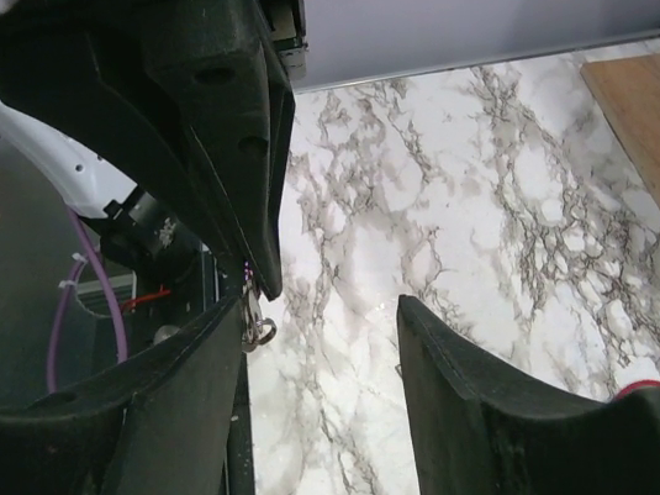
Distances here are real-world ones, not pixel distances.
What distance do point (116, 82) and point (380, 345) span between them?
0.407 meters

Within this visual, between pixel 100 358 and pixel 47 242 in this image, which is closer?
pixel 100 358

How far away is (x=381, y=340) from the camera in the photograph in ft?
1.565

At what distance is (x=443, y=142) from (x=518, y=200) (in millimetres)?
119

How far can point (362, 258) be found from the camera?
0.525 meters

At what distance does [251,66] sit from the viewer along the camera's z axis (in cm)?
9.9

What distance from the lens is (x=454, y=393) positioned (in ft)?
0.245

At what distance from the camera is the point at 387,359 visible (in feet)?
1.532

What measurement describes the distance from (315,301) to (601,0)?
58.7cm

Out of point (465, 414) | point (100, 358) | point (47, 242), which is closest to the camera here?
point (465, 414)

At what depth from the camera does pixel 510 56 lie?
2.279 ft

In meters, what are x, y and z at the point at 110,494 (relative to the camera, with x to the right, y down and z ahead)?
(-0.028, 0.032, 0.062)

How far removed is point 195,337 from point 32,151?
0.329 m

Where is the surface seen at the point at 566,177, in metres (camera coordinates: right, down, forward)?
(0.277, -0.082, 0.558)

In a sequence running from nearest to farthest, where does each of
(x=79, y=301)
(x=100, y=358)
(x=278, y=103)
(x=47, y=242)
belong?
1. (x=278, y=103)
2. (x=100, y=358)
3. (x=79, y=301)
4. (x=47, y=242)

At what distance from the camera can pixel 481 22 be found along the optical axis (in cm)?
66.6

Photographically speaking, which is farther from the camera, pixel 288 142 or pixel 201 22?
pixel 288 142

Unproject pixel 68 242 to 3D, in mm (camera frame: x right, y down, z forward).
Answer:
(-303, -6, 562)

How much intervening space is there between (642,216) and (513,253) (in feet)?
0.504

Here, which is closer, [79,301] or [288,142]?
[288,142]

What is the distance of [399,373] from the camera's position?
1.507 ft

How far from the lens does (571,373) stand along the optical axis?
1.463ft

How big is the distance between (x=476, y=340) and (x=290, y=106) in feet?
1.165
